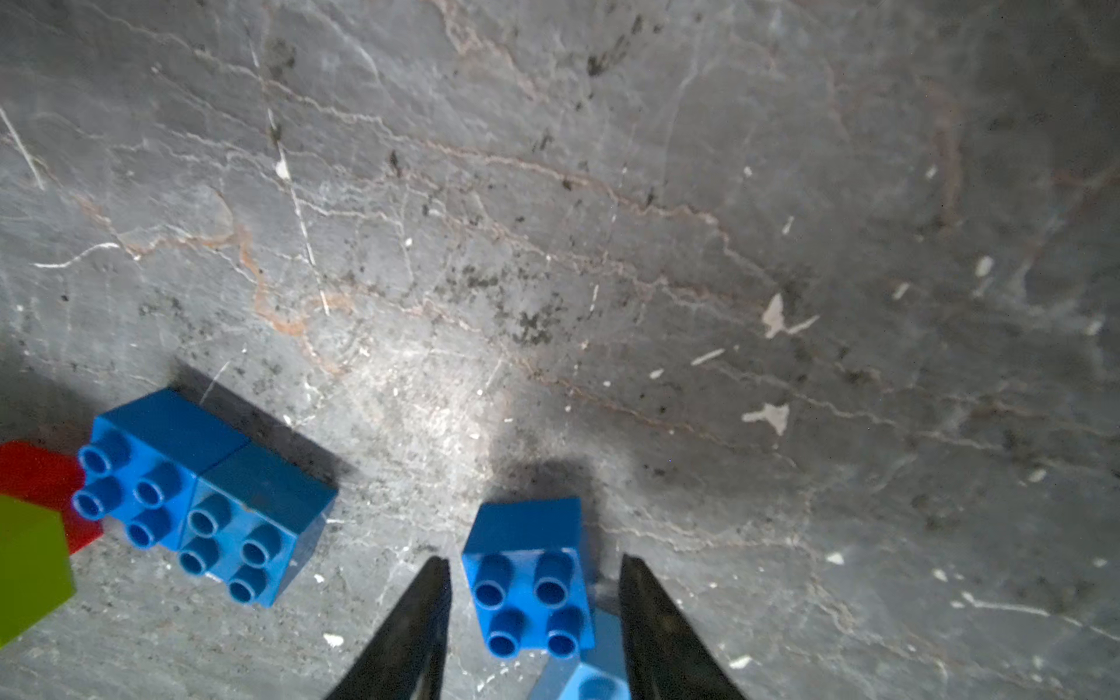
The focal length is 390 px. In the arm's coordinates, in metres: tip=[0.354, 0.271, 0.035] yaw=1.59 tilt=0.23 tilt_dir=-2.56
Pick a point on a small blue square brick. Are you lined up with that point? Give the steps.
Small blue square brick: at (262, 506)
Spot straight below the gripper: (545, 560)
Error right in the image ≈ -0.081 m
Error up in the image ≈ 0.004 m
Image right, in the arm's axes = (cos(yaw), sin(yaw)) = (cos(1.59), sin(1.59)) = (-0.019, 1.000)
Image up, in the arm's axes = (-sin(yaw), cos(yaw)) = (-1.000, -0.019)
Move = error right × image right + error up × image up = -0.081 × (-0.019, 1.000) + 0.004 × (-1.000, -0.019) = (-0.002, -0.081) m
Goal = tip + move = (0.354, 0.271) + (-0.002, -0.081) = (0.352, 0.190) m
Length of the move = √((-0.002)² + (-0.081)²) = 0.081 m
Lined up (within 0.02 m)? 0.081 ≥ 0.02, so no
